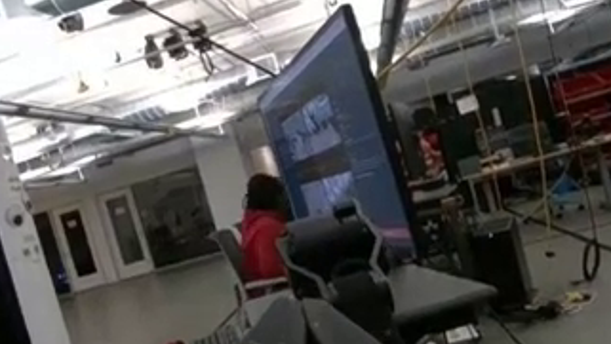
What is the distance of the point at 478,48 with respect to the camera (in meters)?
5.322

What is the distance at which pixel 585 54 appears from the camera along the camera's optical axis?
17.833 ft

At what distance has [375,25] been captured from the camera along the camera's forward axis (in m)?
5.147

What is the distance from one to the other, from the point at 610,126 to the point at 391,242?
5006 millimetres

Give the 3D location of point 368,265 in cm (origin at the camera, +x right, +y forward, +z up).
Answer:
(5.2, 53.2, -8.0)

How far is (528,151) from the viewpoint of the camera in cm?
530.8

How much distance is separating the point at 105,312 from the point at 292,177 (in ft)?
12.570

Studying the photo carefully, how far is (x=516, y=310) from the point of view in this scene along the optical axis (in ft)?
12.995

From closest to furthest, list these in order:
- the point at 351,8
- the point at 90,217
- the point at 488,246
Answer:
1. the point at 351,8
2. the point at 488,246
3. the point at 90,217

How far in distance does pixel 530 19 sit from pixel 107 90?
3.518 meters

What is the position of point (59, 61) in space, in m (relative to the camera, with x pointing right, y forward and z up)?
(-1.916, 4.715, 0.861)

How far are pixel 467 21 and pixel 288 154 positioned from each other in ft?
13.717

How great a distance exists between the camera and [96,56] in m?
4.898

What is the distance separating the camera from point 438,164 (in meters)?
5.093

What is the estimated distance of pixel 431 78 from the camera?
17.188 ft

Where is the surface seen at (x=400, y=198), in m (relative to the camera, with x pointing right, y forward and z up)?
(0.149, 1.007, -0.044)

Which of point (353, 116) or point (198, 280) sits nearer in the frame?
point (353, 116)

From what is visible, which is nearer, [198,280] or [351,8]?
[351,8]

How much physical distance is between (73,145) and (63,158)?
137mm

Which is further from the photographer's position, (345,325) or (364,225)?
(364,225)

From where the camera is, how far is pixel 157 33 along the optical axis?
197.78 inches

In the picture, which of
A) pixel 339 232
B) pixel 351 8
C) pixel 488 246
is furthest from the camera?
pixel 488 246

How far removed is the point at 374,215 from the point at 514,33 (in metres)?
4.637
